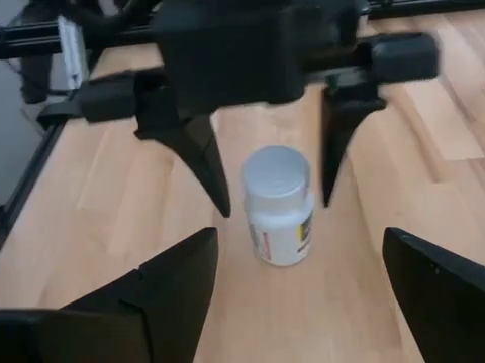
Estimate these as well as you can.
[request] Quick check: the white round cap wider than 3.5 inches? Return a boolean.
[reply] false
